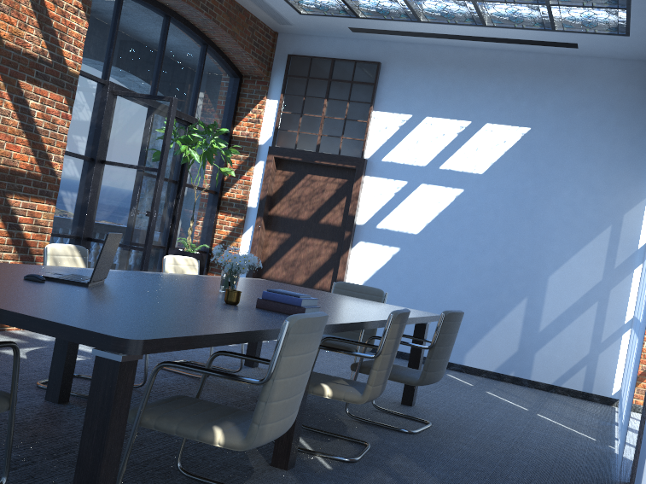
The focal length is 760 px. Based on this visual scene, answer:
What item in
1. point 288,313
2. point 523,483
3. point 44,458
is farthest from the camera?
point 523,483

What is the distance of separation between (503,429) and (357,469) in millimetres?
2252

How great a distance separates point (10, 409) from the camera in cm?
305

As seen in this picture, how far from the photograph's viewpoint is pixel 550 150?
29.5 feet

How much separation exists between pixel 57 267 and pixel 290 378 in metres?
2.09

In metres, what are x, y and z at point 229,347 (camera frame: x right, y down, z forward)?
(-0.97, 1.11, 7.97)

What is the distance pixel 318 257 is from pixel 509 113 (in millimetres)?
3057

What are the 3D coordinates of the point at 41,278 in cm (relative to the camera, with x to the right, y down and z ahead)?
(-133, 17, 362)

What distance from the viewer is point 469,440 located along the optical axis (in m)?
5.52

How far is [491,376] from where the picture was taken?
905 cm

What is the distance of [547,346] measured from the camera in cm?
884

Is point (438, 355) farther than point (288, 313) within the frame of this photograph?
Yes

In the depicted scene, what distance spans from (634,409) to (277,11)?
20.8ft

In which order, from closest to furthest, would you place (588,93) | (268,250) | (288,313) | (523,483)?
(288,313) → (523,483) → (588,93) → (268,250)

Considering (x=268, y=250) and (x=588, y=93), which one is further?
(x=268, y=250)

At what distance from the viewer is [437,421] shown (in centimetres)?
600

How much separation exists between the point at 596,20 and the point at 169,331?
6.59m

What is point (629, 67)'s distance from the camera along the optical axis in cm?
873

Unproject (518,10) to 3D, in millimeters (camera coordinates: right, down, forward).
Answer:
(2053, -2428, 7900)

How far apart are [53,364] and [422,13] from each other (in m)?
5.84

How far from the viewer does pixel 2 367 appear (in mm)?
5316

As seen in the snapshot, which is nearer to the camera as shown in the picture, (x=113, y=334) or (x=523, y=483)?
(x=113, y=334)

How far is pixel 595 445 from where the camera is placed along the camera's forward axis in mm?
6119
